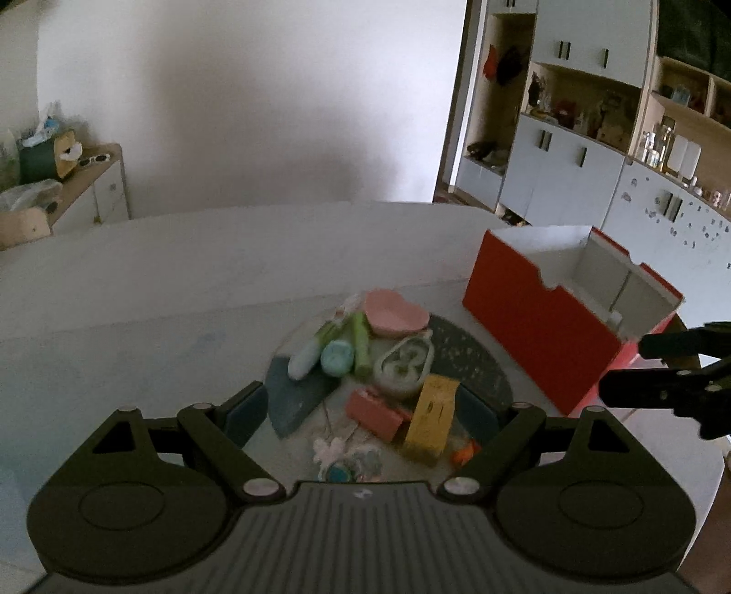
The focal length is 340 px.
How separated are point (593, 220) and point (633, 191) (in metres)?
0.389

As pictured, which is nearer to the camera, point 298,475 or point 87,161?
point 298,475

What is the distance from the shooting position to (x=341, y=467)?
223 mm

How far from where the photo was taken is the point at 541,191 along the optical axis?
7.118ft

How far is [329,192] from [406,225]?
2.509 feet

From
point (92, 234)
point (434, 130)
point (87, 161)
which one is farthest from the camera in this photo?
point (434, 130)

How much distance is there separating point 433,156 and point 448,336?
1207 millimetres

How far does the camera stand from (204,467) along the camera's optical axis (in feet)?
0.233

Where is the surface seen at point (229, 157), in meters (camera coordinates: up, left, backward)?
(0.552, 0.478, -1.086)

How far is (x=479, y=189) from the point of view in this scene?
9.411 ft

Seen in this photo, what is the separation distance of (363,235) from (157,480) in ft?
1.655

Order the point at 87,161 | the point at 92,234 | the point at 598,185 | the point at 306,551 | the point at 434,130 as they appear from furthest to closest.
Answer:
the point at 598,185 → the point at 434,130 → the point at 87,161 → the point at 92,234 → the point at 306,551

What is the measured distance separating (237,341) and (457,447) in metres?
0.227

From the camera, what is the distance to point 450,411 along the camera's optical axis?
0.249 metres

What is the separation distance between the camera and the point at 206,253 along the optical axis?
419 millimetres

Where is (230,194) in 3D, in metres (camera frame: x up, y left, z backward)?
(0.435, 0.497, -1.174)

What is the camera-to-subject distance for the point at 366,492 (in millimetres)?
60

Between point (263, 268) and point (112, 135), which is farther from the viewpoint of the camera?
point (112, 135)

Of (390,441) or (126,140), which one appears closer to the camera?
(390,441)

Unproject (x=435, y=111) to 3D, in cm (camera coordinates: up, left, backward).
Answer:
(80.5, -30.5, -118.8)

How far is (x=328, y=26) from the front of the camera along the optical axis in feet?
2.741

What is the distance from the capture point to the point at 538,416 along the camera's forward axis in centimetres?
8.3

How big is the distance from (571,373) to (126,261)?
543 millimetres
